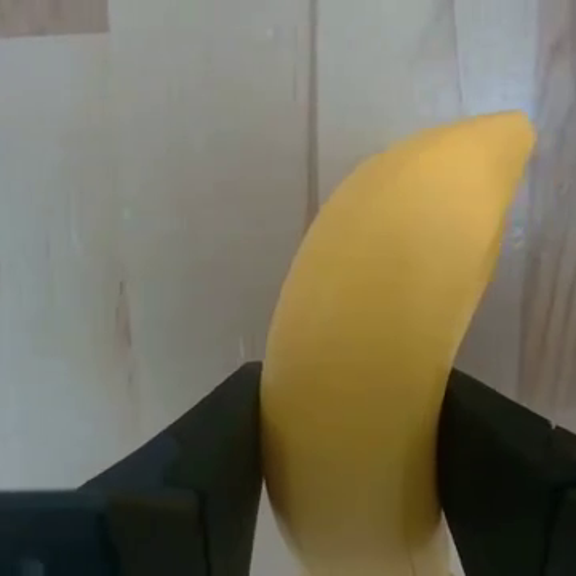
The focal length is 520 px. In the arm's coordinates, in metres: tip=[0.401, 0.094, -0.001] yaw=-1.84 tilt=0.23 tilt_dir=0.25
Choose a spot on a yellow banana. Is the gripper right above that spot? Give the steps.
Yellow banana: at (389, 277)
Where the gripper would land: (343, 379)
Offset right in the picture ≈ 0.008 m
Offset up in the picture ≈ 0.025 m
Picture right, in the arm's axes = (cos(yaw), sin(yaw)) = (cos(-1.84), sin(-1.84)) = (-0.266, -0.964)
Picture up, in the arm's axes = (-sin(yaw), cos(yaw)) = (0.964, -0.266)
Move = offset right * picture right + offset up * picture up = 0.008 * (-0.266, -0.964) + 0.025 * (0.964, -0.266) = (0.022, -0.014) m
Goal = tip + move = (0.401, 0.094) + (0.022, -0.014) = (0.423, 0.080) m
Length of the move = sqrt(0.022^2 + (-0.014)^2) = 0.026 m
Lined up (within 0.02 m)? 0.026 >= 0.02, so no
